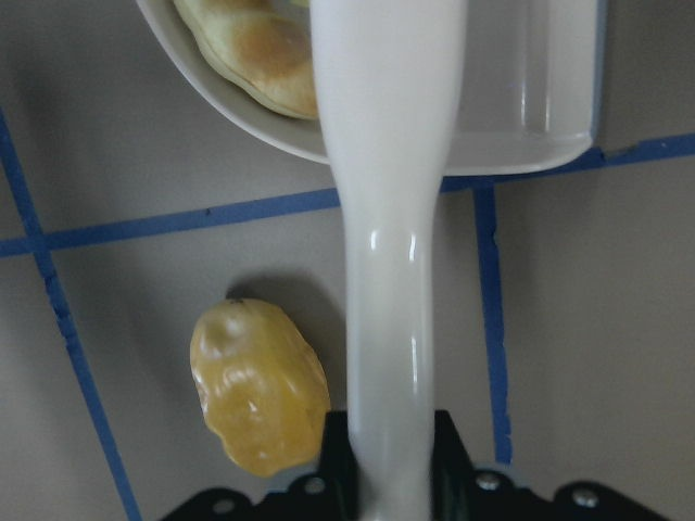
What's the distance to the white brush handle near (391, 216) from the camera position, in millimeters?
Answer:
It's about 120 mm away.
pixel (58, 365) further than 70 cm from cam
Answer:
No.
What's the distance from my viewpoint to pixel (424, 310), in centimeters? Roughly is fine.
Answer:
It's 12 cm away.
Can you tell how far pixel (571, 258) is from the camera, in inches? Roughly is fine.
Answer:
10 in from the camera.
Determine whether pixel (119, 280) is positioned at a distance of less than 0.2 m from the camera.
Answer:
No.
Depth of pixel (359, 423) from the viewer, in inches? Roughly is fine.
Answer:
Pixel (359, 423) sits about 5 in away.
